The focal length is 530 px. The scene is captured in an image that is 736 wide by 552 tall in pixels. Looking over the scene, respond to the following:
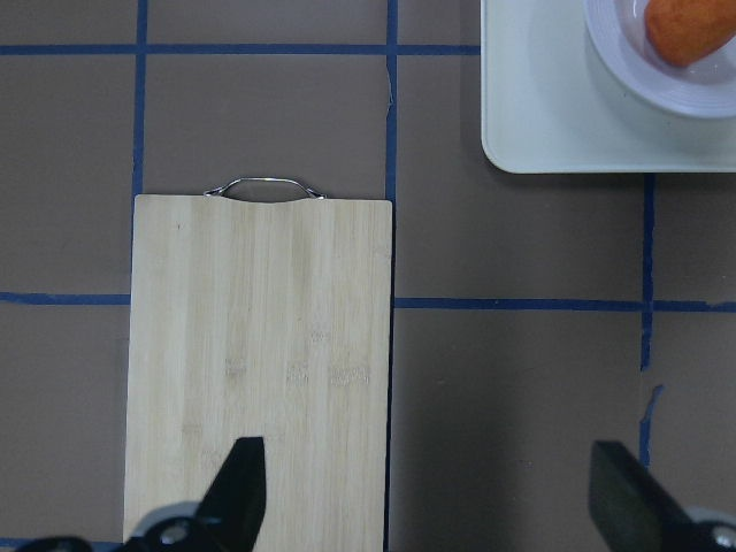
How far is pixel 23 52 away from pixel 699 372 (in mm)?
702

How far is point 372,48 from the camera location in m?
0.500

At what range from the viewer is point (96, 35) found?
506 millimetres

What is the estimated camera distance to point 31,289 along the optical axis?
0.506 m

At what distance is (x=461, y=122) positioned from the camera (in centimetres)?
49.7

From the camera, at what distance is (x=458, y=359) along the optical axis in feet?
1.626

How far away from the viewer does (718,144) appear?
1.607ft

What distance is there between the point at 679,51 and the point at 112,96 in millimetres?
517

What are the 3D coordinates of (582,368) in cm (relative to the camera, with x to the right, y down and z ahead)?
(19.4, 8.3, 49.0)

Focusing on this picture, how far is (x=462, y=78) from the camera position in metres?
0.497

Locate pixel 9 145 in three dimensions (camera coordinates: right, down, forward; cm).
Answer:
(-34.5, -12.7, 50.7)

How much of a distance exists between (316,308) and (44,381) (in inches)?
10.63

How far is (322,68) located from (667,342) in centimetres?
40.7

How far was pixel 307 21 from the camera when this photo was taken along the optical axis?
1.645 ft

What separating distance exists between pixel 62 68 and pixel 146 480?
1.302 ft

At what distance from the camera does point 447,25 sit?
19.62 inches

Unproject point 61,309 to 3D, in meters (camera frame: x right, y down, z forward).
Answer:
(-0.294, 0.030, 0.506)

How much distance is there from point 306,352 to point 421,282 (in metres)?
0.125
